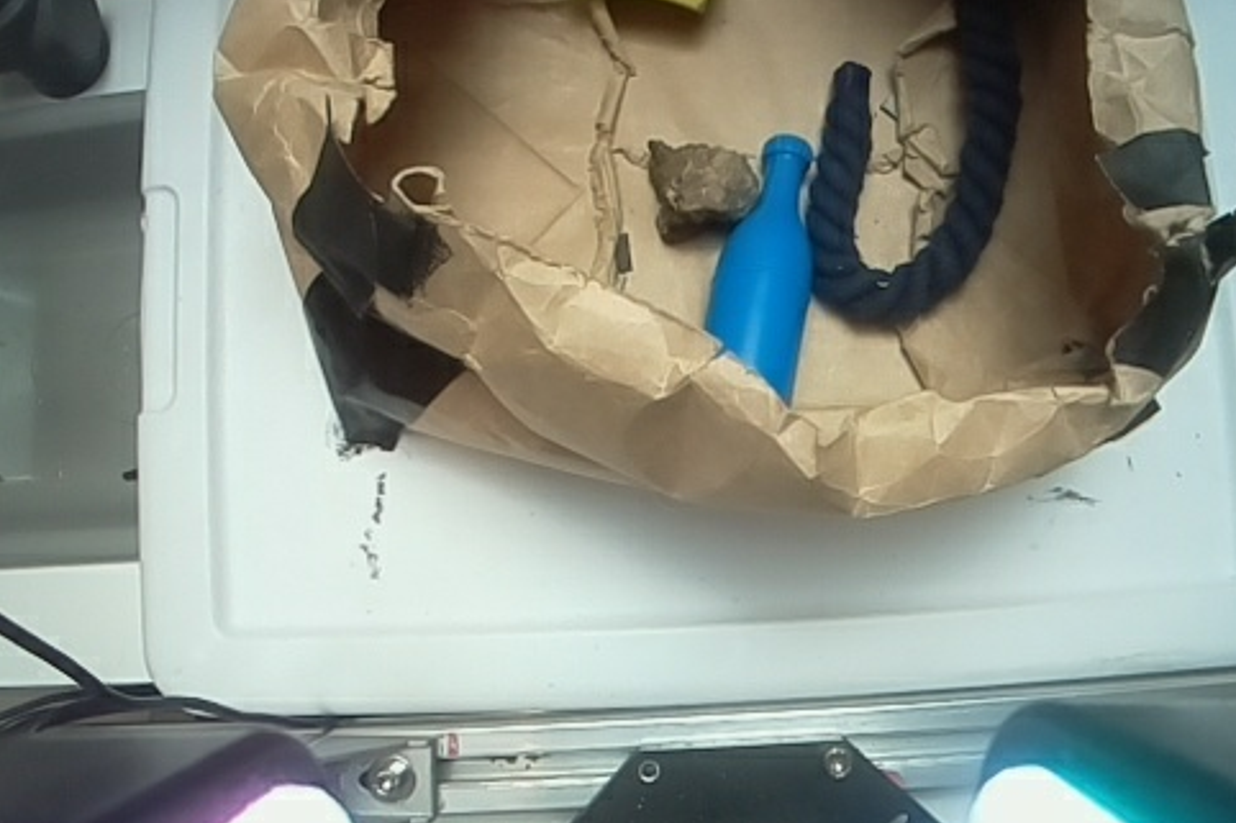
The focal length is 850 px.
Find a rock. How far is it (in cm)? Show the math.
Location: (706, 188)
Edges: (655, 191), (757, 191)
Apparent size = 757 - 655 = 102 px
Real size ≈ 3.4 cm
Distance from the camera = focal length × real size / apparent size = 850 × 3.4 / 102 = 28.3 cm
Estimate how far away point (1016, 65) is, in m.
0.277
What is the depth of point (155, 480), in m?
0.294
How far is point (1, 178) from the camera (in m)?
0.324
